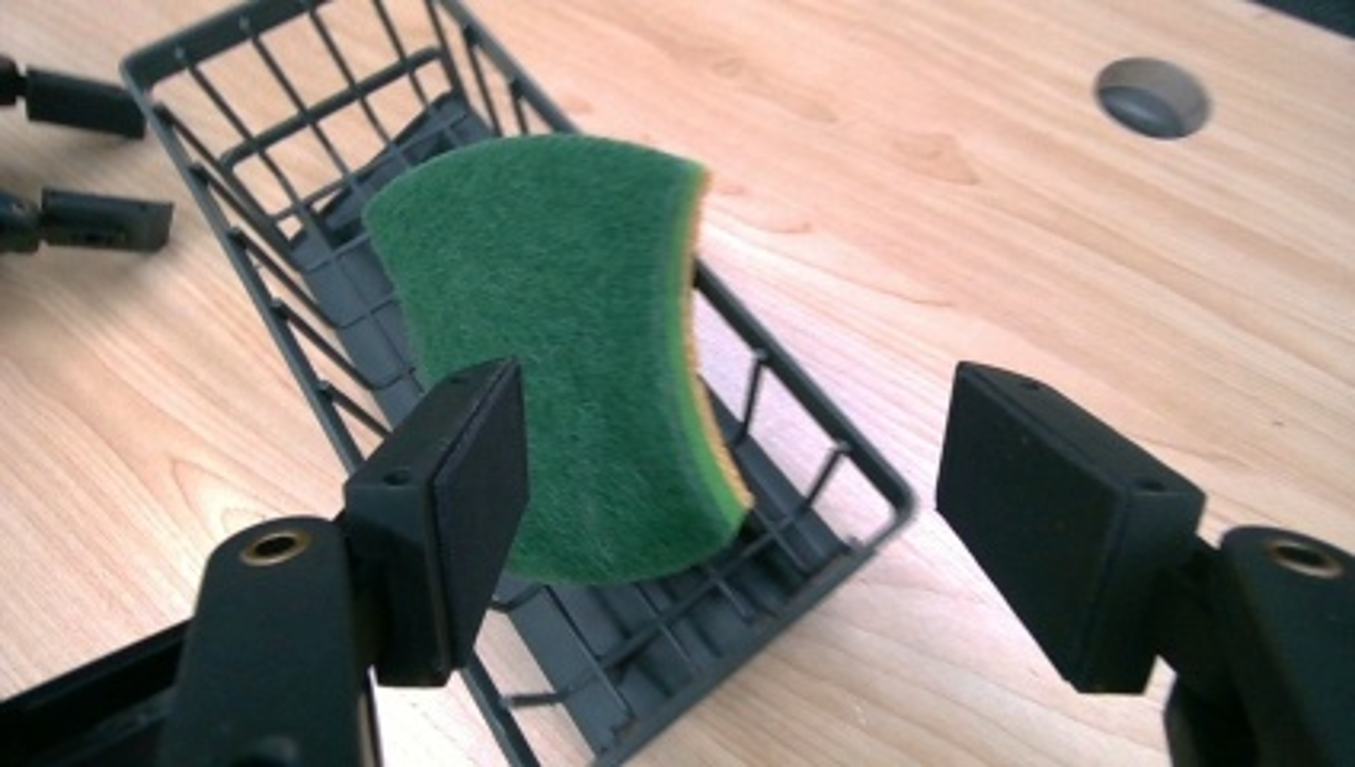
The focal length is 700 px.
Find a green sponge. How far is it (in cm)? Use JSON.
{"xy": [535, 231], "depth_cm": 14.5}
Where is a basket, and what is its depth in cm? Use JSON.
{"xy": [276, 132], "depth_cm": 23.9}
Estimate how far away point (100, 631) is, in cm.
23.3
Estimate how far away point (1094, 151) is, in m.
0.301
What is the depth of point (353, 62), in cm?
33.6
